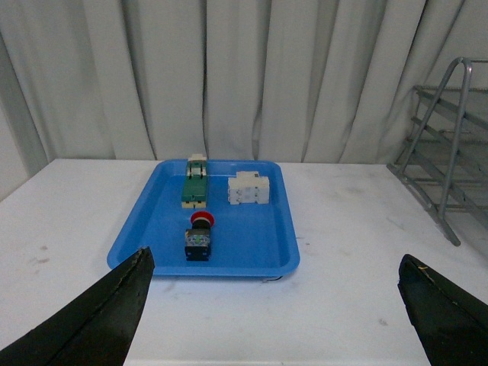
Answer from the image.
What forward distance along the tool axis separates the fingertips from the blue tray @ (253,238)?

About 12.3 inches.

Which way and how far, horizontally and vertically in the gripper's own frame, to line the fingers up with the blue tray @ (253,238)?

Right: 0.3 inches; down: 9.9 inches.

